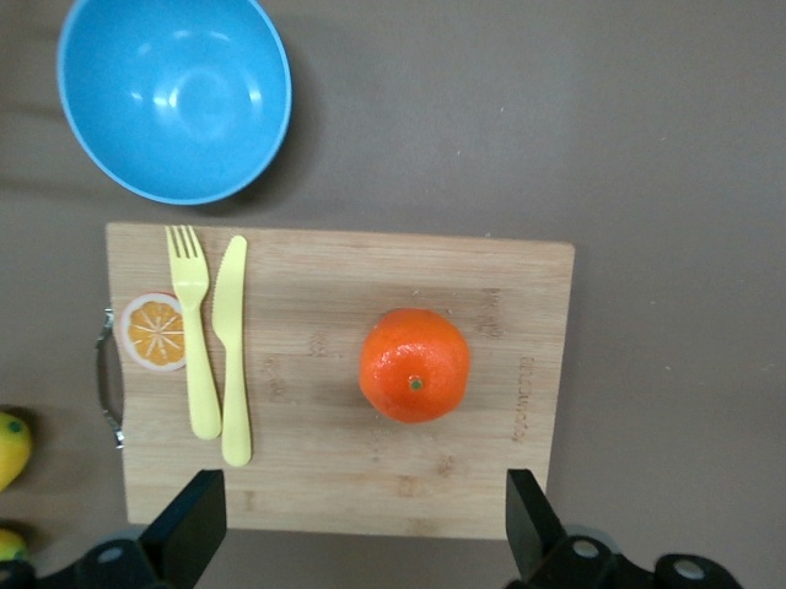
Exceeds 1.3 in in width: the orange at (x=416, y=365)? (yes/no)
yes
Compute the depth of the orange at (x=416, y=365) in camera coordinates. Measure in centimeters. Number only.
29.4
